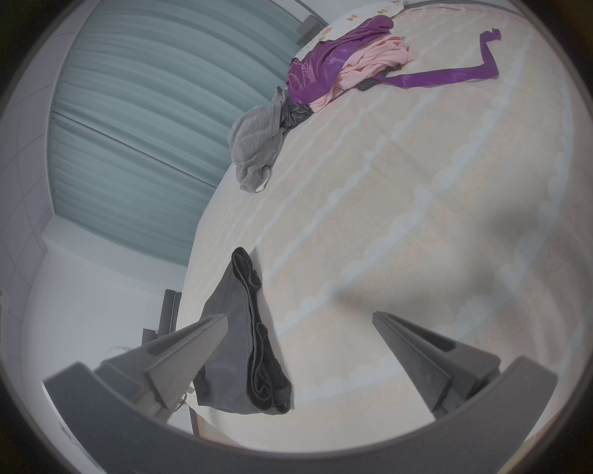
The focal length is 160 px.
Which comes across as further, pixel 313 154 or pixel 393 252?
pixel 313 154

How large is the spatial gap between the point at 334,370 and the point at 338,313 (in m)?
0.048

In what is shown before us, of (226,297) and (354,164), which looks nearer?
(354,164)

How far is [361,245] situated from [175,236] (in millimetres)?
2400

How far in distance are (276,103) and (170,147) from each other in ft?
4.656

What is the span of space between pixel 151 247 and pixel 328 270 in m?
2.723

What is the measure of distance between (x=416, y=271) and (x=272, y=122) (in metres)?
0.424

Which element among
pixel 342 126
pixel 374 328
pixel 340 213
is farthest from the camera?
pixel 342 126

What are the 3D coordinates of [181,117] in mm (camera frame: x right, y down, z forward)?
(-960, -1002, 960)

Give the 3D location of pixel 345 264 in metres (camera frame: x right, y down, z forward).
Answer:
(0.043, 0.024, 0.135)

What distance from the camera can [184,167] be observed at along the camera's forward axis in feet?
4.209

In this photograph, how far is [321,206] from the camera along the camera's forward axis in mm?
183

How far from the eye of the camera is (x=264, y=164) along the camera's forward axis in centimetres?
35.1

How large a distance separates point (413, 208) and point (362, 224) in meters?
0.045

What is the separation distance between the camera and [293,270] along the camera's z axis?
0.183 meters

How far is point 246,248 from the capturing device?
30.5 cm

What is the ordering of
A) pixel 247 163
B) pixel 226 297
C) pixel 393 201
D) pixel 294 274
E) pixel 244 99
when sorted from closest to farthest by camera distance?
pixel 393 201 → pixel 294 274 → pixel 226 297 → pixel 247 163 → pixel 244 99

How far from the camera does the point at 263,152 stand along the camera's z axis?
0.355 meters

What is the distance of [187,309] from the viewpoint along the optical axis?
2.045ft

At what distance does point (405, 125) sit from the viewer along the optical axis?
124mm

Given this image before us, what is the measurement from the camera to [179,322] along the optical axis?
0.743 meters

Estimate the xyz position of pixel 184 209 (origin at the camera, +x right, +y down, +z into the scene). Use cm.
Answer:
(-129.4, -31.9, 160.9)

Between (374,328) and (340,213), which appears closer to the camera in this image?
(374,328)
